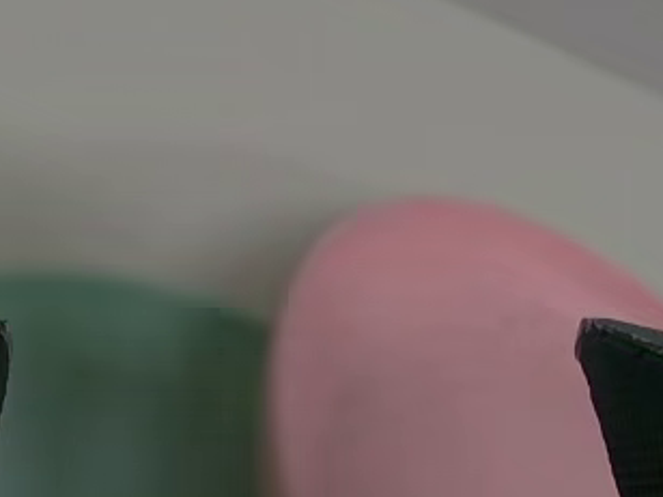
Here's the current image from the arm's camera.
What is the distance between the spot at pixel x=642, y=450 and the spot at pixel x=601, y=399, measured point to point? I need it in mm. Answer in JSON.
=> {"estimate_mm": 10}
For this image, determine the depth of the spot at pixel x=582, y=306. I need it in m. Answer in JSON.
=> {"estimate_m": 0.259}
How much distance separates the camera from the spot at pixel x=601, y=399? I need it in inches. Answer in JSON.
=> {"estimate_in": 4.0}
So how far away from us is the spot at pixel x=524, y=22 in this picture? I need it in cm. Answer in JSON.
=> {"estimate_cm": 40.3}
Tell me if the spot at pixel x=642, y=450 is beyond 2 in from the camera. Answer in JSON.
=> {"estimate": true}
